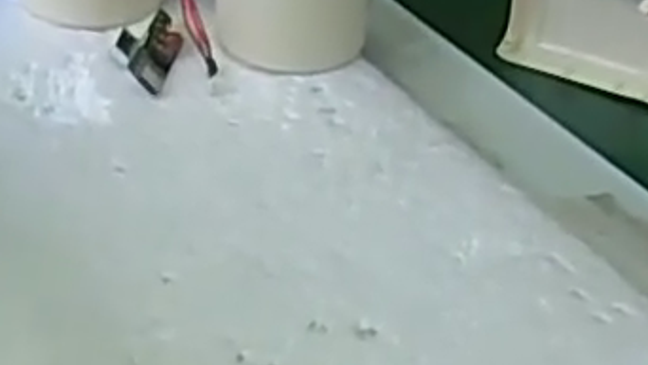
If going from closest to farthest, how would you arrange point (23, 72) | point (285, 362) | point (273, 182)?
1. point (285, 362)
2. point (273, 182)
3. point (23, 72)

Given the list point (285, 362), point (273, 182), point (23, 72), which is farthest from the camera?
point (23, 72)

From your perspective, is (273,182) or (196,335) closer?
(196,335)

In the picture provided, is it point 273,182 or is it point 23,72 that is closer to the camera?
point 273,182

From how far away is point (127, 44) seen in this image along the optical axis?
1.388 ft

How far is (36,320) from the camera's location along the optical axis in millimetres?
332

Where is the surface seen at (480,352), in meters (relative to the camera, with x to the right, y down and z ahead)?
(0.042, 0.046, 0.326)

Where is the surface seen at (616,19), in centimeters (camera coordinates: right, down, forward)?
(10.5, -5.9, 43.9)

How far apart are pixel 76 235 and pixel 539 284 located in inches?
5.28

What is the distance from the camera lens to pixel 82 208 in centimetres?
37.1

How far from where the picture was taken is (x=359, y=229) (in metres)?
0.362

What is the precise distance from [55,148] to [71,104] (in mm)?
23

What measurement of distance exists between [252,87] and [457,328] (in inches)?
4.98

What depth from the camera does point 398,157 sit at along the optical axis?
39.2 cm

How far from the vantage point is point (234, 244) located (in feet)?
1.177

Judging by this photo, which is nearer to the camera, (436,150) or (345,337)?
(345,337)

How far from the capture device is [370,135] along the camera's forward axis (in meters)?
0.403

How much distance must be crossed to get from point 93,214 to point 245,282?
55 mm

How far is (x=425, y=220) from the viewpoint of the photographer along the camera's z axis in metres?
0.366

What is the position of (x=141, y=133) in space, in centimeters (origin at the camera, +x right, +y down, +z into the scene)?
(-6.0, -1.6, 40.4)

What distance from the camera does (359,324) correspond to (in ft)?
1.095

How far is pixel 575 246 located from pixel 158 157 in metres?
0.134

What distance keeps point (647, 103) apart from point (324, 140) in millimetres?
129
